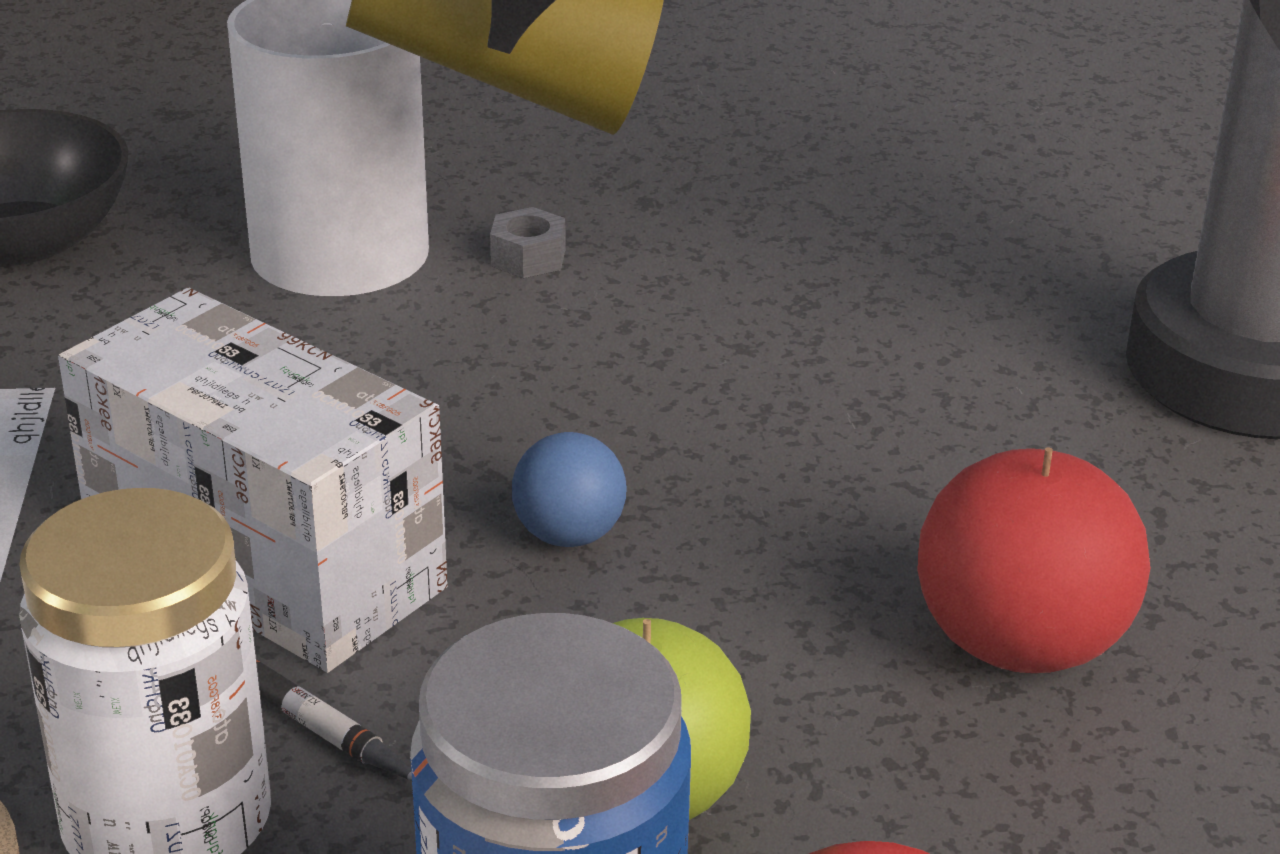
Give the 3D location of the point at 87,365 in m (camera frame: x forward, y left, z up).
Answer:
(0.756, 0.194, 0.022)

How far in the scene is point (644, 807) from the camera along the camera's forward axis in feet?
1.844

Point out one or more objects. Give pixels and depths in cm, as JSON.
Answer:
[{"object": "ball", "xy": [568, 489], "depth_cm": 77.9}, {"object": "box", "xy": [271, 464], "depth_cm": 70.9}]

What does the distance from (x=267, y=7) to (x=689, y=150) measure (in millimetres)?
235

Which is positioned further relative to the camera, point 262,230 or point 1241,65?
point 262,230

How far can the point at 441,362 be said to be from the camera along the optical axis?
913mm

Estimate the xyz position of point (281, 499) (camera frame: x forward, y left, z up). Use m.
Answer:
(0.714, 0.119, -0.024)

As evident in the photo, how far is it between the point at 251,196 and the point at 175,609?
380mm

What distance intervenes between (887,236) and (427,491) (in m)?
0.339

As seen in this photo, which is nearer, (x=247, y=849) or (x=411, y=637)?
(x=247, y=849)

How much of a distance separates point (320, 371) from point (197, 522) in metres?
0.134

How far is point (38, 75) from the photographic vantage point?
1.143 m

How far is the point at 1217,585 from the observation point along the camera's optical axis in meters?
0.793

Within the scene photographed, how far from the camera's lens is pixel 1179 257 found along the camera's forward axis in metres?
0.926

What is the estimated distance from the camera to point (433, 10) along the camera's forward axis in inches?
31.46

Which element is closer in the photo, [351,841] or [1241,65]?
[351,841]

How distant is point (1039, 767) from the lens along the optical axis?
711 mm

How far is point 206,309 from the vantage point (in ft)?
2.589
